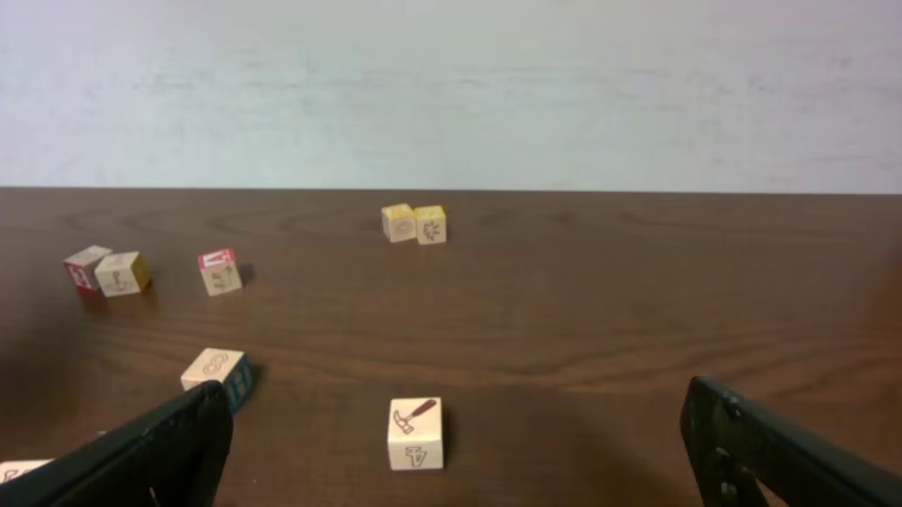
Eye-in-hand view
[request] Which way is the small whitish printed cube @ (x=220, y=365) from the fingertips, left or right, and how far in m? Answer in a sentence.
[reply] I'd say 0.148 m to the left.
[request] Which side would I find the whitish block @ (x=123, y=273) on relative to my fingers, left or right? Tell me briefly.
[reply] Left!
[request] Along the approach direction, how far must the gripper still advance to reach the whitish block @ (x=123, y=273) in m? Tell me briefly.
[reply] 0.289 m.
